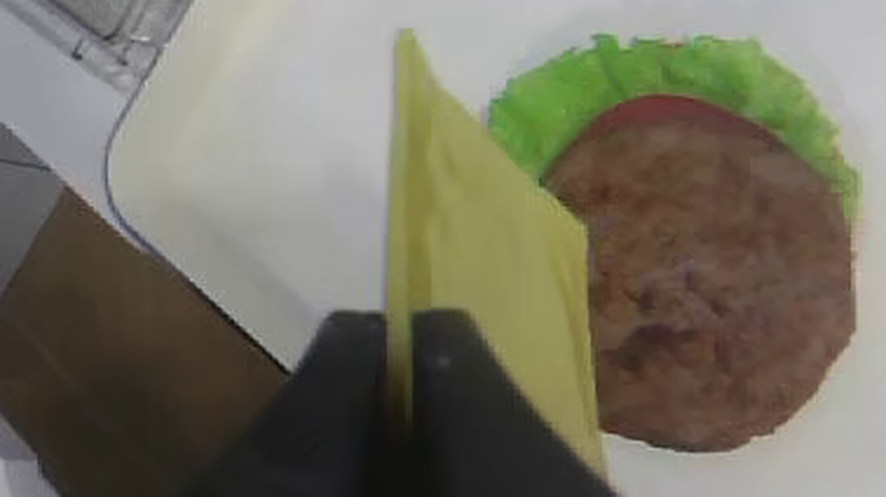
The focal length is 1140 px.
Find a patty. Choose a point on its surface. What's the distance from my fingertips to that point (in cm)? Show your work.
Where the fingertips would meet: pixel (398, 477), depth ≈ 11.9 cm
Patty: pixel (725, 315), depth ≈ 30.2 cm
Forward = object depth - fingertip depth = 30.2 - 11.9 = 18.3 cm
Right of the fingertips ≈ 8.6 cm
Down from the fingertips ≈ 0.8 cm
Distance = sqrt(forward^2 + right^2 + down^2) = sqrt(18.3^2 + 8.6^2 + 0.8^2) = 20.2 cm
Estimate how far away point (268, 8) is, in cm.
43.0
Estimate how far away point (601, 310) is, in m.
0.32
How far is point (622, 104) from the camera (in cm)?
33.2
